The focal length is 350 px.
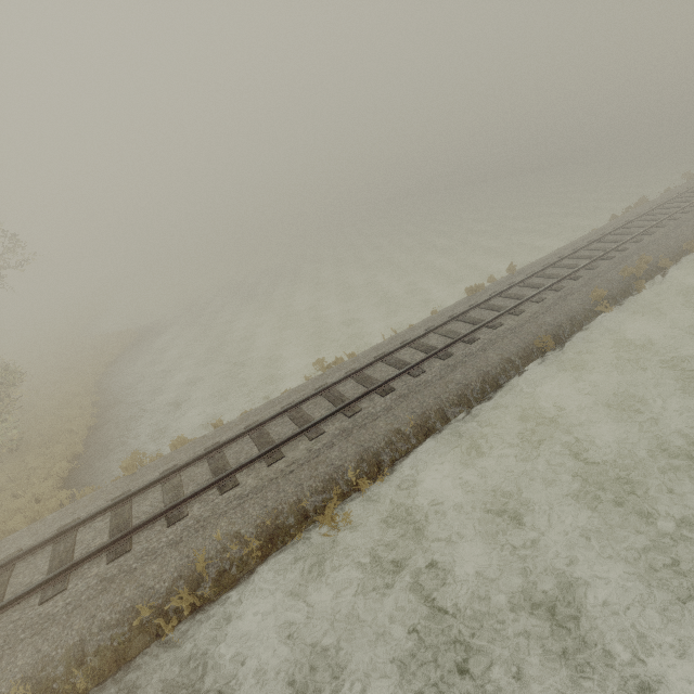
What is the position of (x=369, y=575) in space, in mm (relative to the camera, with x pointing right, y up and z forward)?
(488, -5011, 7617)

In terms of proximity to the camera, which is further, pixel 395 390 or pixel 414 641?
pixel 395 390

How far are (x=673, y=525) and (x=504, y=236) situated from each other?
92.6 feet

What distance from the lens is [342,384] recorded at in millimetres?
12945

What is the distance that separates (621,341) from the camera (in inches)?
519

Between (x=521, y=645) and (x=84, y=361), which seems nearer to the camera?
(x=521, y=645)

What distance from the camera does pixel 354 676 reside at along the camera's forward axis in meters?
6.10

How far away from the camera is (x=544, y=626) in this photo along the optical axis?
614cm

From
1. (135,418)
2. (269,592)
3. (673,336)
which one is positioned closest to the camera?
(269,592)

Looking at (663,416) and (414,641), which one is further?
(663,416)

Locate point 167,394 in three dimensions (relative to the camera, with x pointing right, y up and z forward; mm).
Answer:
(-9374, -2464, 18125)

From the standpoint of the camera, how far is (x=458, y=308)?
54.9 feet

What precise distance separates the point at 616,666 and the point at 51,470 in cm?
1784

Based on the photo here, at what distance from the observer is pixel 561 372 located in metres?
12.4

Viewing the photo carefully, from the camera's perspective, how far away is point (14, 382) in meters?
14.8

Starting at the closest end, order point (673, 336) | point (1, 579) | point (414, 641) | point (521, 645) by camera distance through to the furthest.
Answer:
point (521, 645)
point (414, 641)
point (1, 579)
point (673, 336)

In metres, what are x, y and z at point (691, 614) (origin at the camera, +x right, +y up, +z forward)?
(5.79, -4.50, 5.84)

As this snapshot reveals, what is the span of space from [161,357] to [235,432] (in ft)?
48.7
